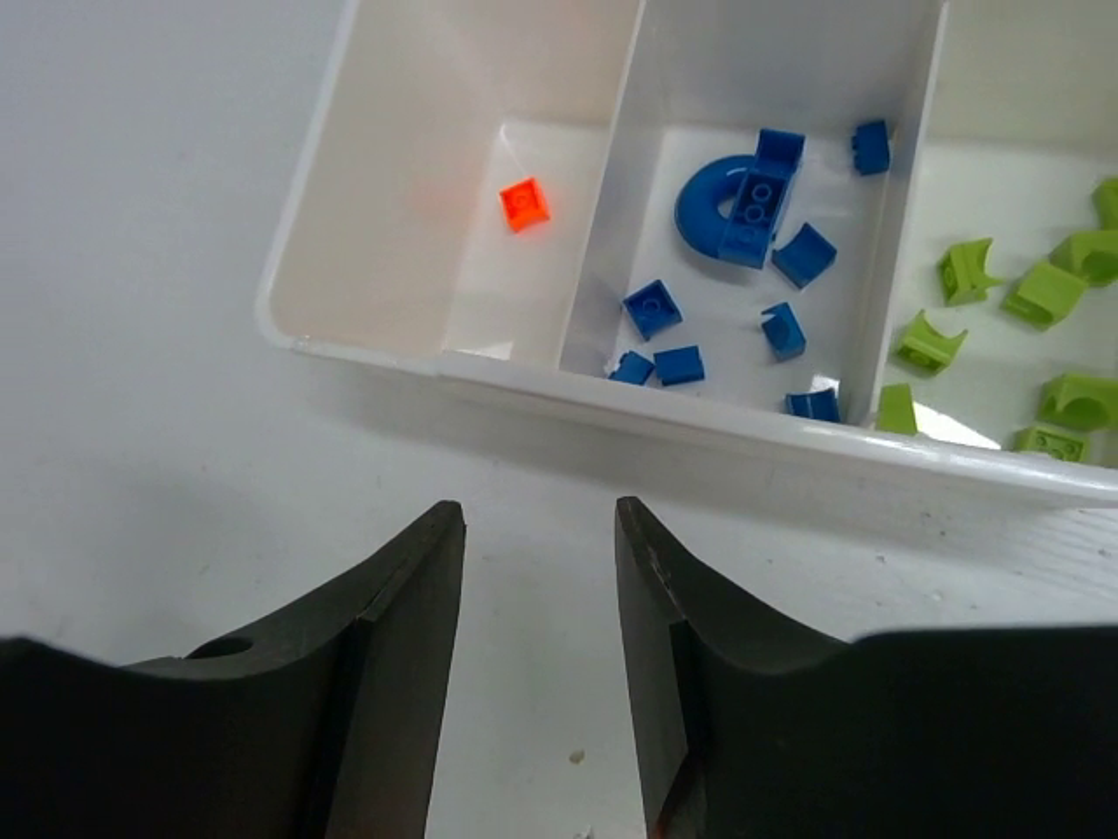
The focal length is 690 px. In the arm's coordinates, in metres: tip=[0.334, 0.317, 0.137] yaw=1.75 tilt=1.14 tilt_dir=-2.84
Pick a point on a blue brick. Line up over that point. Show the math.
Blue brick: at (676, 366)
Where the gripper would land: (631, 548)
Error right in the picture: about 0.022 m
Error up in the picture: about 0.061 m
Picture right, in the arm's axes = (cos(yaw), sin(yaw)) = (cos(1.75), sin(1.75)) = (-0.178, 0.984)
Picture up, in the arm's axes = (-sin(yaw), cos(yaw)) = (-0.984, -0.178)
Move = error right * picture right + error up * picture up = 0.022 * (-0.178, 0.984) + 0.061 * (-0.984, -0.178) = (-0.064, 0.011) m
Target = tip + move = (0.334, 0.317) + (-0.064, 0.011) = (0.270, 0.328) m
Length of the move = sqrt((-0.064)^2 + 0.011^2) = 0.065 m
Lined up already (within 0.02 m)? 0.065 >= 0.02, so no
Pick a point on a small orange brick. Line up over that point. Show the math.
Small orange brick: at (526, 205)
Where the gripper would land: (631, 548)
Error right in the picture: about -0.035 m
Error up in the picture: about 0.137 m
Picture right, in the arm's axes = (cos(yaw), sin(yaw)) = (cos(1.75), sin(1.75)) = (-0.178, 0.984)
Picture up, in the arm's axes = (-sin(yaw), cos(yaw)) = (-0.984, -0.178)
Move = error right * picture right + error up * picture up = -0.035 * (-0.178, 0.984) + 0.137 * (-0.984, -0.178) = (-0.129, -0.059) m
Target = tip + move = (0.334, 0.317) + (-0.129, -0.059) = (0.205, 0.258) m
Length of the move = sqrt((-0.129)^2 + (-0.059)^2) = 0.142 m
Lined up already (within 0.02 m)? 0.142 >= 0.02, so no
